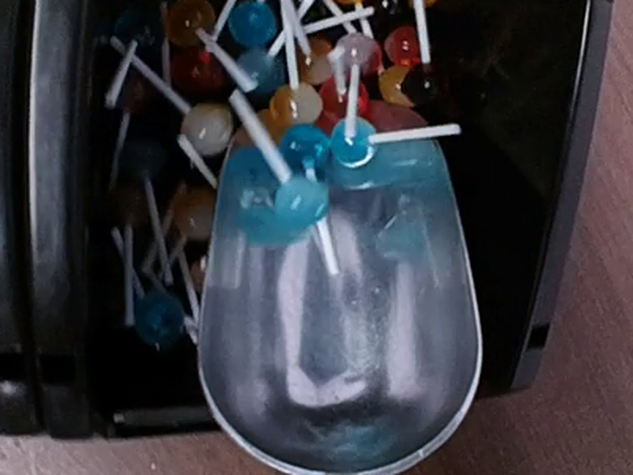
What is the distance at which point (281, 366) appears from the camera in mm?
103

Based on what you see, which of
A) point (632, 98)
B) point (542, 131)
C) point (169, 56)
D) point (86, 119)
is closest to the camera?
point (86, 119)

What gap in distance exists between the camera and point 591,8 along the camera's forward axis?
10.4 centimetres

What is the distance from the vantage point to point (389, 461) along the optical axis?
0.285 feet

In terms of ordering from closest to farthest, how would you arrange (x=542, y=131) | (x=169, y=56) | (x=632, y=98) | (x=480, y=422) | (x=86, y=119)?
(x=86, y=119)
(x=542, y=131)
(x=169, y=56)
(x=480, y=422)
(x=632, y=98)

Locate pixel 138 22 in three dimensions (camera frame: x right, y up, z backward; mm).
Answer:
(-52, 62, -141)

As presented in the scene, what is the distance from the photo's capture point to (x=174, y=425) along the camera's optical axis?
0.12 metres

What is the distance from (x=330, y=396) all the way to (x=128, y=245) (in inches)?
3.18

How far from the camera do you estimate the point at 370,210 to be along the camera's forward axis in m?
0.12

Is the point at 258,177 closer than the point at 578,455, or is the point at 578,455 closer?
the point at 258,177

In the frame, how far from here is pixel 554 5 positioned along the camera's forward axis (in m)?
0.11

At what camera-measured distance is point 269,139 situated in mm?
131

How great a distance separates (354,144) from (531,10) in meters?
0.06

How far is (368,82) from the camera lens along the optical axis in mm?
157

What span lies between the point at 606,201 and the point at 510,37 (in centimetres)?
15.0

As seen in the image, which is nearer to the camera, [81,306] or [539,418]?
[81,306]

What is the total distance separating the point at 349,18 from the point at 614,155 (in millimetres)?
174

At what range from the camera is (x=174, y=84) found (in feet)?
0.48

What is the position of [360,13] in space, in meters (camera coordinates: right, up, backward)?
(0.013, 0.070, -0.156)

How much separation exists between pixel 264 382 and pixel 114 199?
0.256ft

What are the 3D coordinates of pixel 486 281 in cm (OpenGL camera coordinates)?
(4.6, -1.2, -13.9)

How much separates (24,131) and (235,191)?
0.182ft
